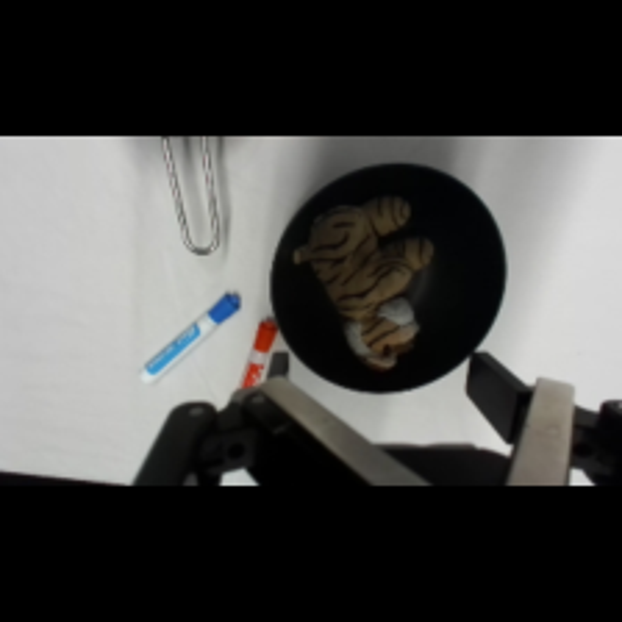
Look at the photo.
**Gust hitting the blue marker near x=206, y=326 on its centre-facing side: would it move left or right in the photo? Format: JSON**
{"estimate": "left"}

**Which side of the image, left or right, is farther from the black bowl near x=456, y=301? Format: JSON**
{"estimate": "left"}

